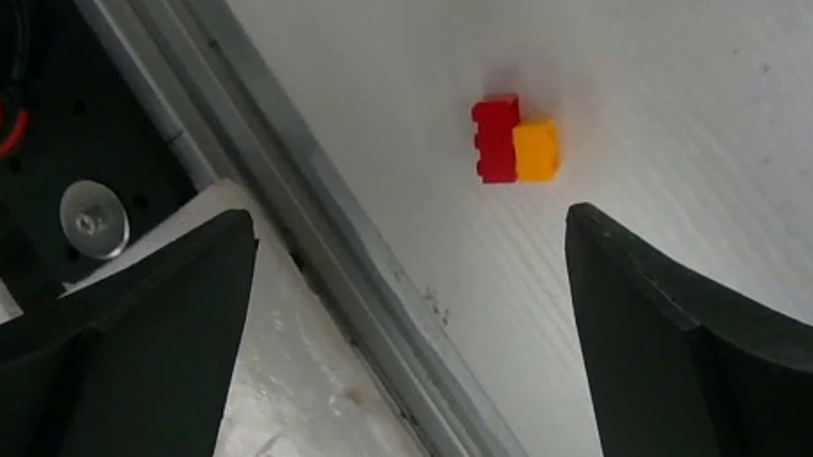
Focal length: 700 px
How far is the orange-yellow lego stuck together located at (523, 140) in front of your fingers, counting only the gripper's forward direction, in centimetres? 4.2 centimetres
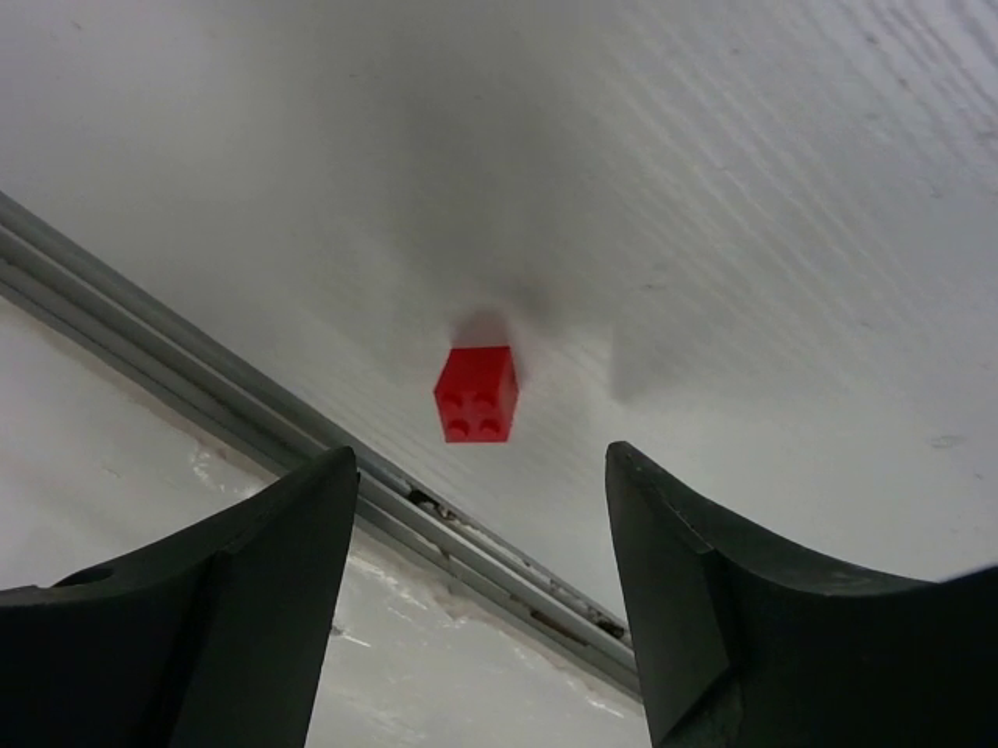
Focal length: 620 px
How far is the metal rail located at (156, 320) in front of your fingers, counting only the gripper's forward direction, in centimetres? 4.1 centimetres
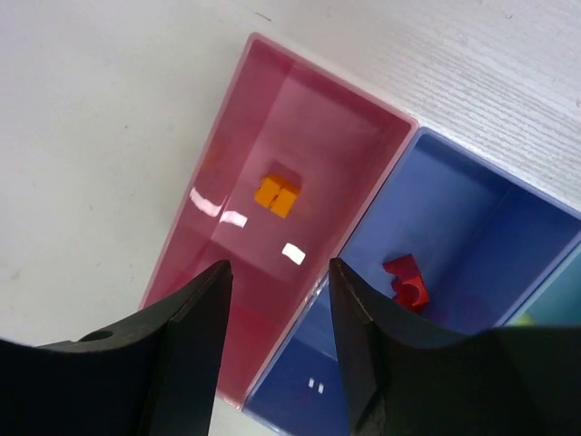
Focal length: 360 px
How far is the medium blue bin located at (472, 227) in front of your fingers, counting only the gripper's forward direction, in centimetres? 4.8 centimetres
